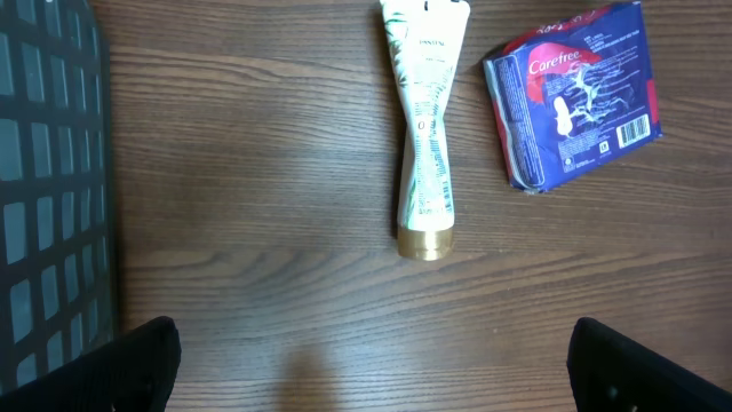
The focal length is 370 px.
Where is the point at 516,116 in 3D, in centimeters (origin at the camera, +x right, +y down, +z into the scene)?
(11.9, -7.3, 29.6)

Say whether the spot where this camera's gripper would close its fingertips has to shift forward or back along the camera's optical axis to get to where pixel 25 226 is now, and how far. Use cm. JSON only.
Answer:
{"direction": "forward", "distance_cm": 7.5}

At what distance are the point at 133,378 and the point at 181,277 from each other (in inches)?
10.33

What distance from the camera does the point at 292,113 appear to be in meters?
0.313

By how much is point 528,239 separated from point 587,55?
171 millimetres

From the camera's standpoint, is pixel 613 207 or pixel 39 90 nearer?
pixel 39 90

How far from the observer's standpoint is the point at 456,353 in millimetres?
370

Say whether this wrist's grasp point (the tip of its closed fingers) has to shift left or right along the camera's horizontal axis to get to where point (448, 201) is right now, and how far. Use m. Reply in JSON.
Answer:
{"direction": "right", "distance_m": 0.066}

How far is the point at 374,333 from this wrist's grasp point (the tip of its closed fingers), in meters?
0.271

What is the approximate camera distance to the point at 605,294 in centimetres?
39.2

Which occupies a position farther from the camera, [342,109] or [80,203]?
[342,109]

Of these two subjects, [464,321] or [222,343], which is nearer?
[222,343]

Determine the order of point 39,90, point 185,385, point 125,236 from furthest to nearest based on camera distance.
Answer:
point 185,385
point 125,236
point 39,90

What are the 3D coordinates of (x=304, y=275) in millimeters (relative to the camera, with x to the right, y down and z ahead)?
(-56, 61, 334)

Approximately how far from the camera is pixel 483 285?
0.366m

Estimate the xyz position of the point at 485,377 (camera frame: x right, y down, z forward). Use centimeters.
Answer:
(12.1, 17.4, 37.9)

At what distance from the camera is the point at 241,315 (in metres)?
0.329

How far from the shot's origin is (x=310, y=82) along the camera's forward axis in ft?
1.023

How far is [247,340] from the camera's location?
0.333 metres

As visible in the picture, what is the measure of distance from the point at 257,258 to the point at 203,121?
4.82 inches

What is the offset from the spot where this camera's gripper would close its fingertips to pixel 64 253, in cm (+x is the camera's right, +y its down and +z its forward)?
(-16.9, -0.8, 11.0)

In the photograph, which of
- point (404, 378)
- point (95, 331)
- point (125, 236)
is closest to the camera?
point (95, 331)

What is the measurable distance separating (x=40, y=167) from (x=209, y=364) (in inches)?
8.65

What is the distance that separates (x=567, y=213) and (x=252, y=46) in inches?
13.08

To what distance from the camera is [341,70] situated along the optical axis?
0.315m

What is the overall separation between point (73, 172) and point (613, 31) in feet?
1.274

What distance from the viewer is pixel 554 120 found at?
0.291 m
